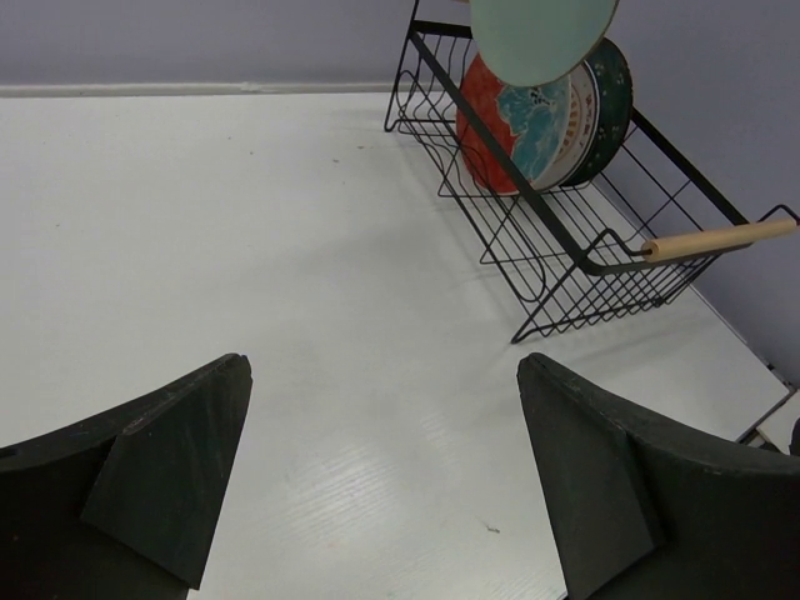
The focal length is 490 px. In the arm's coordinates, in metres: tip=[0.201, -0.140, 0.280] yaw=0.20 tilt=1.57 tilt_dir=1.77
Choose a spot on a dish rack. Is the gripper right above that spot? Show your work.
Dish rack: at (568, 236)
Where the gripper would land: (279, 555)
Offset right in the image ≈ 0.205 m
Offset up in the image ≈ 0.248 m
Image right, in the arm's axes = (cos(yaw), sin(yaw)) = (cos(0.20), sin(0.20)) = (0.980, 0.199)
Image up, in the arm's axes = (-sin(yaw), cos(yaw)) = (-0.199, 0.980)
Move = offset right · image right + offset up · image up = 0.205 · (0.980, 0.199) + 0.248 · (-0.199, 0.980) = (0.152, 0.284) m
Goal = tip + move = (0.201, -0.140) + (0.152, 0.284) = (0.353, 0.144) m
Length of the move = √(0.152² + 0.284²) = 0.322 m
Lined up (within 0.02 m)? 0.322 ≥ 0.02, so no
